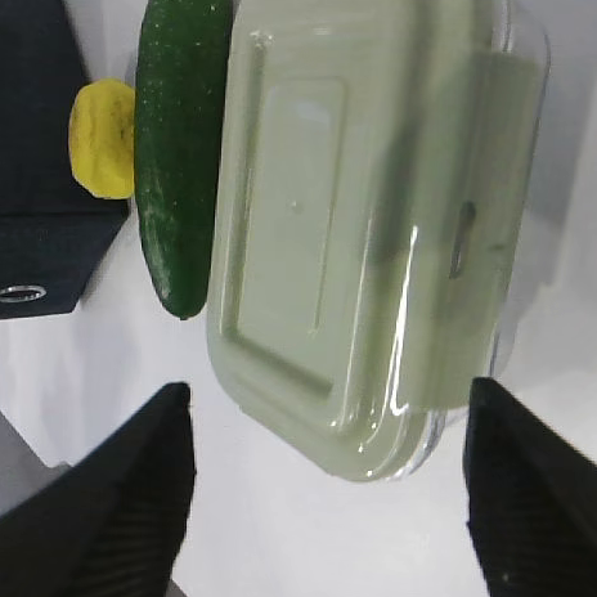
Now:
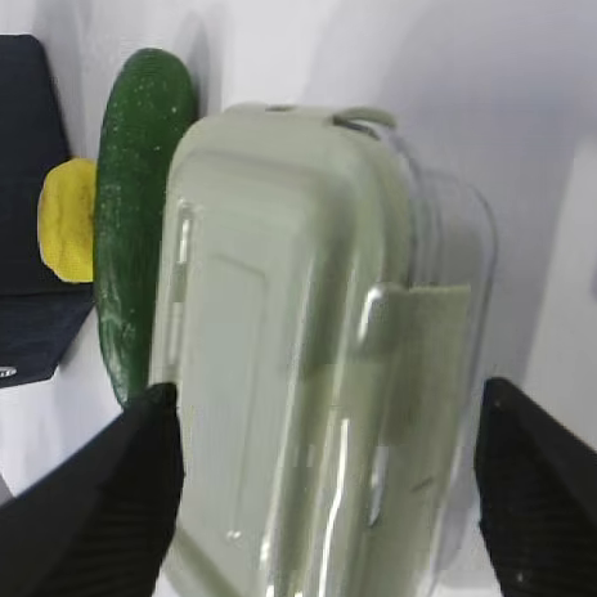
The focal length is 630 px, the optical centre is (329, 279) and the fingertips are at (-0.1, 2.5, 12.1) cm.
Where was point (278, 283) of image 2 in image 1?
[360, 80]
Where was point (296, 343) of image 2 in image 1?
[382, 117]
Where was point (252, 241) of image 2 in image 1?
[331, 54]
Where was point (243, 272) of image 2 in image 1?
[320, 82]
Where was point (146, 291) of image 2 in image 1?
[187, 182]
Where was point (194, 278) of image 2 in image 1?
[267, 109]
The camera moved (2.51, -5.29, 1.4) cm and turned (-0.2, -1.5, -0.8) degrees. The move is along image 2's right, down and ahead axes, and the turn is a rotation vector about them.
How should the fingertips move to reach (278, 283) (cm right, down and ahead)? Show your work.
Same point in image 1: (360, 80)
Lens distortion: small
Without the rotation = (360, 80) rotated by (0.2, 1.5, 0.8) degrees = (379, 78)
Shift in y = 78 − 283 = -205 px
Pixels from centre = 78 − 279 = -201 px
Depth = (focal length × move down − pixels from centre × move ahead) / shift = (630 × (-5.29) − (-201) × 1.4) / (-205) = (-3332.7 − (-281.4)) / (-205) = -3051.3 / (-205) = 14.9 cm
Right of the camera = (x − centre x) × depth / focal length = (278 − 329) × 14.9 / 630 = -1.2 cm
Down from the camera = (y − centre y) × depth / focal length = (283 − 279) × 14.9 / 630 = 0.1 cm
From the fingertips = (right, down, depth) − fingertips = (-1.2, 0.1, 14.9) − (-0.1, 2.5, 12.1) = (-1.1, -2.4, 2.8) cm
Between the fingers? no
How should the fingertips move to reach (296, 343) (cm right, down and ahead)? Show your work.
Same point in image 1: (382, 117)
Lens distortion: small
Without the rotation = (382, 117) rotated by (0.2, 1.5, 0.8) degrees = (401, 115)
Shift in y = 115 − 343 = -228 px
Pixels from centre = 115 − 279 = -164 px
Depth = (focal length × move down − pixels from centre × move ahead) / shift = (630 × (-5.29) − (-164) × 1.4) / (-228) = (-3332.7 − (-229.6)) / (-228) = -3103.1 / (-228) = 13.6 cm
Right of the camera = (x − centre x) × depth / focal length = (296 − 329) × 13.6 / 630 = -0.7 cm
Down from the camera = (y − centre y) × depth / focal length = (343 − 279) × 13.6 / 630 = 1.4 cm
From the fingertips = (right, down, depth) − fingertips = (-0.7, 1.4, 13.6) − (-0.1, 2.5, 12.1) = (-0.6, -1.1, 1.5) cm
Between the fingers? no
